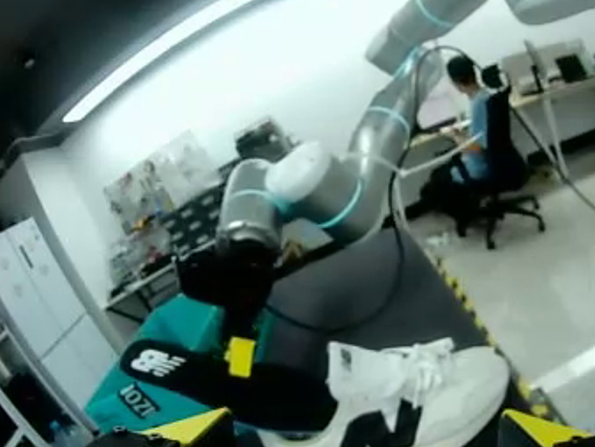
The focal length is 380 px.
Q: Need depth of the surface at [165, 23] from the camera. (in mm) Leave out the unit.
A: 2805
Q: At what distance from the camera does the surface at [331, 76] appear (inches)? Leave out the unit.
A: 123.1
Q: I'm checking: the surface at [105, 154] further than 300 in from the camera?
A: no
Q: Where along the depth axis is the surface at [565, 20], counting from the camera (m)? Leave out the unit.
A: 2.677
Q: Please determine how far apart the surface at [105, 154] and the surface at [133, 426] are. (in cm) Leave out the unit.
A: 366.0
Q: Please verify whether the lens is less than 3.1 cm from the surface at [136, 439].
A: no
